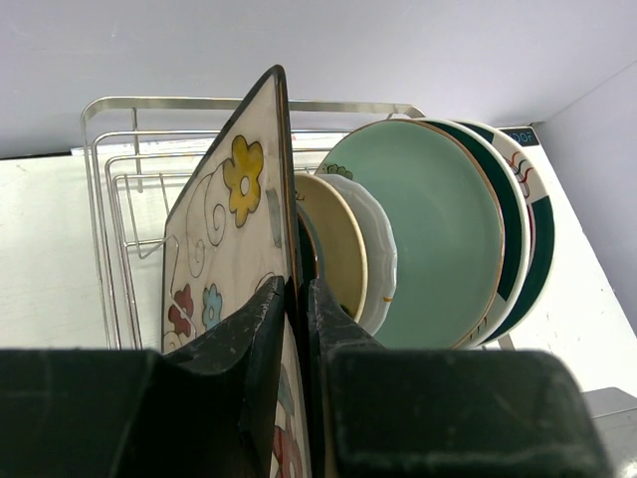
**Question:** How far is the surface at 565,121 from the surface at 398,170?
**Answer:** ~52.4 centimeters

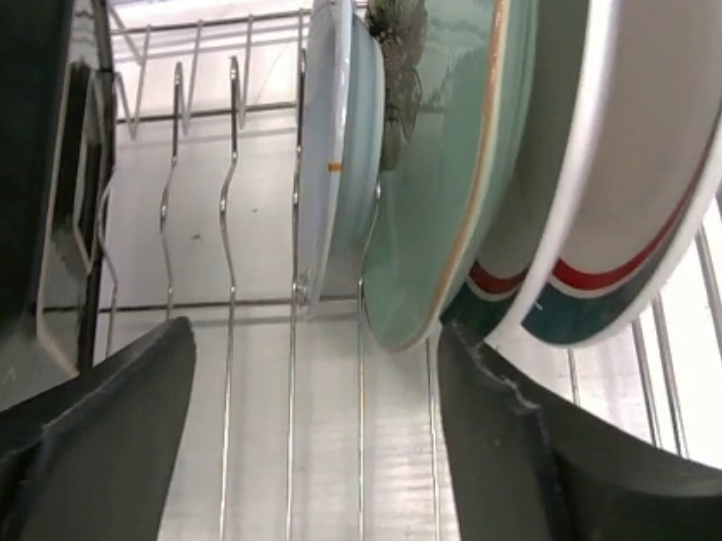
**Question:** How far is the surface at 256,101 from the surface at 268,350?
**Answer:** ~14.7 centimeters

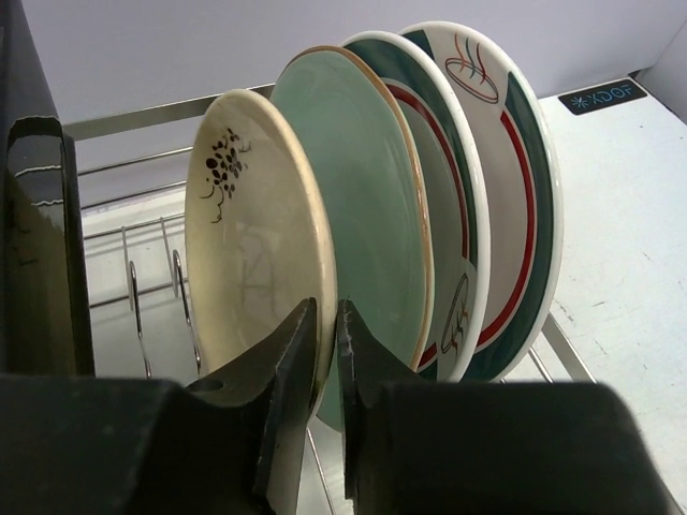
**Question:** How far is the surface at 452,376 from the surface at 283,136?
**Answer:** ~11.3 centimeters

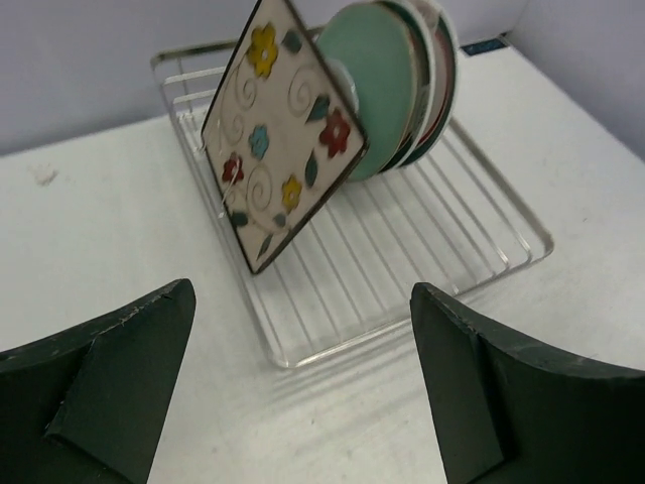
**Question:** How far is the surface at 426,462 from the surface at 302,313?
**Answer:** ~19.1 centimeters

